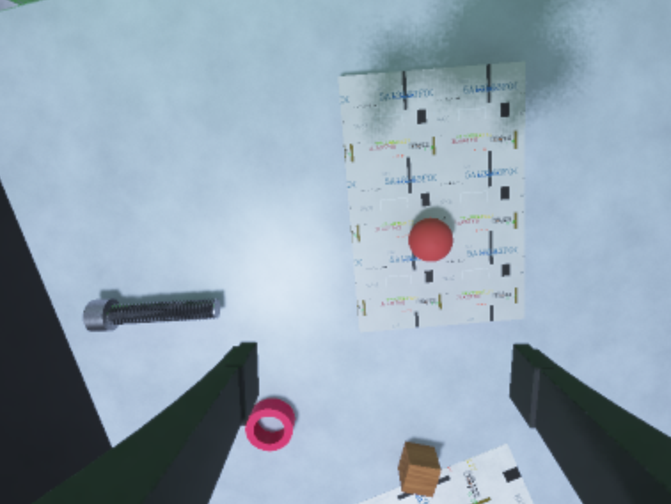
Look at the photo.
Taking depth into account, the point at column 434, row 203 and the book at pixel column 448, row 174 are 2.9 centimetres apart.
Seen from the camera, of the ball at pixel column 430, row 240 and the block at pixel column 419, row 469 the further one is the block.
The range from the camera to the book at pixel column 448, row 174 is 36.1 centimetres.
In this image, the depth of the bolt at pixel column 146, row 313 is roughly 38.8 centimetres.
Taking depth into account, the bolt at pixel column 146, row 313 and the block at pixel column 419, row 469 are 31.1 centimetres apart.
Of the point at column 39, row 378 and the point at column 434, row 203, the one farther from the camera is the point at column 39, row 378.
